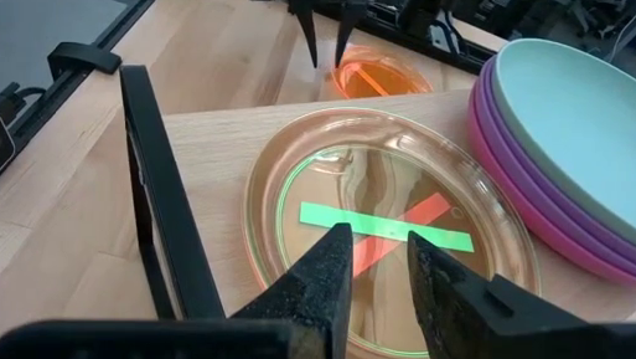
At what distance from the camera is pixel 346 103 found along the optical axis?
0.266m

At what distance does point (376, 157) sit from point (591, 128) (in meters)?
0.176

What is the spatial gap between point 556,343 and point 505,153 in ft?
0.675

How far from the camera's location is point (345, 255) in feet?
0.280

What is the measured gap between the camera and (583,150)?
0.268m

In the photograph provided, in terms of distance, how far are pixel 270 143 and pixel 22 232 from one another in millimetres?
217

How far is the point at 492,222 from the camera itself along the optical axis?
22.3 cm

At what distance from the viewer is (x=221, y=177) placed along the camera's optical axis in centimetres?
20.1

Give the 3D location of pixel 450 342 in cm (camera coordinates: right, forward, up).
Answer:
(2.5, 7.5, -3.0)

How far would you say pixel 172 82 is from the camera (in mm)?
435

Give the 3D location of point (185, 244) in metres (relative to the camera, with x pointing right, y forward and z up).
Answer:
(-0.045, 0.139, -0.022)

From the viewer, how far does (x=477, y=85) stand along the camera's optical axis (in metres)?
0.269

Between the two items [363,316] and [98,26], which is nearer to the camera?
[363,316]

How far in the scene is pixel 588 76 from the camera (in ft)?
1.023

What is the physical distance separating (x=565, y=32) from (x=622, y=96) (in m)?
3.769

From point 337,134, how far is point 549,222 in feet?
0.421

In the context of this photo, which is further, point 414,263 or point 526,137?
point 526,137

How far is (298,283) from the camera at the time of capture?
0.072 metres

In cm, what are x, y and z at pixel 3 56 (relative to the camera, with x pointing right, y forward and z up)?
(-113.7, 147.9, 44.4)

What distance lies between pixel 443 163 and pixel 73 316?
261 millimetres

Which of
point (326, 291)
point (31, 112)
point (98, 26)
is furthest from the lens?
point (98, 26)

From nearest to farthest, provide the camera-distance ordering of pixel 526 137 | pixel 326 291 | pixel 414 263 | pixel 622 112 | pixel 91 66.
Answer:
pixel 326 291, pixel 414 263, pixel 526 137, pixel 622 112, pixel 91 66

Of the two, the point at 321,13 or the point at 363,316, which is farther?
the point at 321,13
